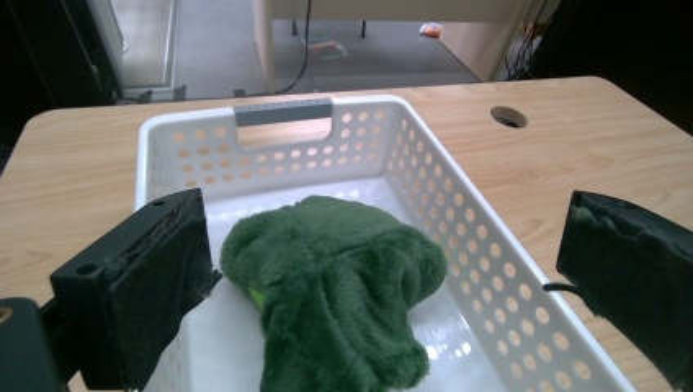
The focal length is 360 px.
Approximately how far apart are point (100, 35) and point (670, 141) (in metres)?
1.504

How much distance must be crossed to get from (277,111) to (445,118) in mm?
249

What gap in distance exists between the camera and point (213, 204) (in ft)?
1.012

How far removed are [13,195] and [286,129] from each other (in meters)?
0.246

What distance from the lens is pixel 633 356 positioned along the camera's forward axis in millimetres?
258

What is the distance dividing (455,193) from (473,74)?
6.528 ft

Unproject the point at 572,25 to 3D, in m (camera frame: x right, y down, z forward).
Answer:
(0.816, -0.618, 1.270)

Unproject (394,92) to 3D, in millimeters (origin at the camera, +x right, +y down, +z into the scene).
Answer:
(65, -141, 479)

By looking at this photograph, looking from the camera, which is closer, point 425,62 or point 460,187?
point 460,187

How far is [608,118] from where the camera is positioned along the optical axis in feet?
1.640

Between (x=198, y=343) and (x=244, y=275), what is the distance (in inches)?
2.24

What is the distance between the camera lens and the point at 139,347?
0.209 ft

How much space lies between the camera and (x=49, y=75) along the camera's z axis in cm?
104.3

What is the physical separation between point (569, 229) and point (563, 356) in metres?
0.142

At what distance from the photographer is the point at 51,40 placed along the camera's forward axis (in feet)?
3.298

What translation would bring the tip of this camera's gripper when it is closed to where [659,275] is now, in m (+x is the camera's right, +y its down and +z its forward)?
(0.050, 0.013, -0.045)

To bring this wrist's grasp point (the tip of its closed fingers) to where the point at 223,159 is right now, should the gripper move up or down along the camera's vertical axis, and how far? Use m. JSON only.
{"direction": "up", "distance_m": 0.032}

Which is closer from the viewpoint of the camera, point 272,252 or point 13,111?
point 272,252

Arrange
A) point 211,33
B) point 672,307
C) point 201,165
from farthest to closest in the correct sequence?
point 211,33, point 201,165, point 672,307

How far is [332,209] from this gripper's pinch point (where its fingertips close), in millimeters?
132

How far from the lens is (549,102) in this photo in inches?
20.14

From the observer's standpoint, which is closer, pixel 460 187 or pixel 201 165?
pixel 460 187

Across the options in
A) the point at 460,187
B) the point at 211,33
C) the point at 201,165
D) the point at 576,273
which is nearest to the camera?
the point at 576,273

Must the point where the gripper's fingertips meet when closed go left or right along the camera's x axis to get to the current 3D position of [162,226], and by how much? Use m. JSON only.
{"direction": "left", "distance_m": 0.047}

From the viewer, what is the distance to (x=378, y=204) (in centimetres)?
33.2

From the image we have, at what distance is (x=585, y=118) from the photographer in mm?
492

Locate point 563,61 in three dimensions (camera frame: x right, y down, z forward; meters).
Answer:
(0.836, -0.523, 1.361)
